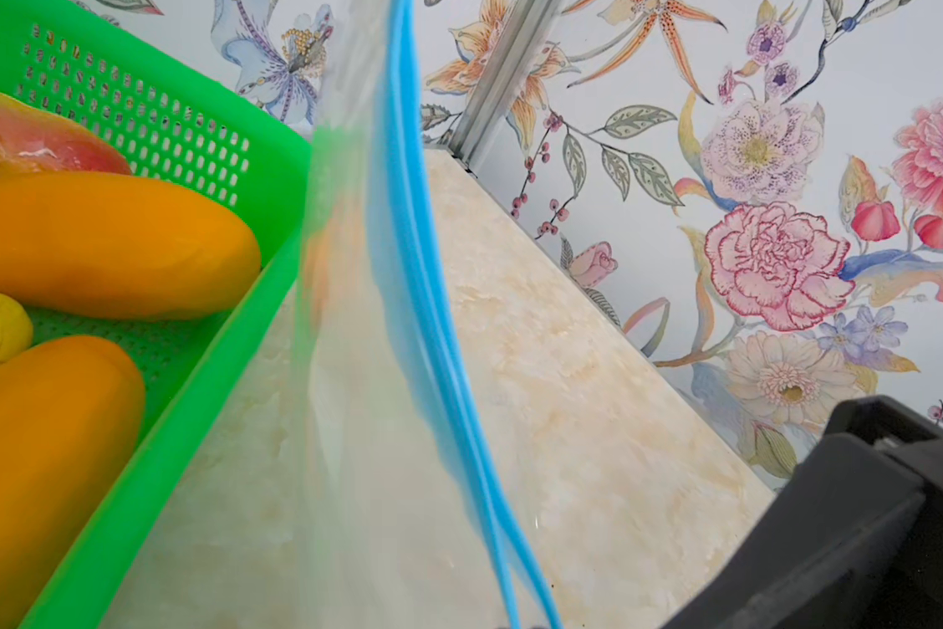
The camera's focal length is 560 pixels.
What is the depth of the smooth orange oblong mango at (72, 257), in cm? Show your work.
True span ~ 6.8 cm
Endpoints: (67, 312), (81, 173)
Apparent span = sqrt((81 - 67)**2 + (312 - 173)**2) = 140 px
Depth = focal length * true span / apparent span = 560 * 6.8 / 140 = 27.2 cm
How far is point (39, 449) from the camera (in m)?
0.192
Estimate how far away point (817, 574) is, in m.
0.097
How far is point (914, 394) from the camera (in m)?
0.595
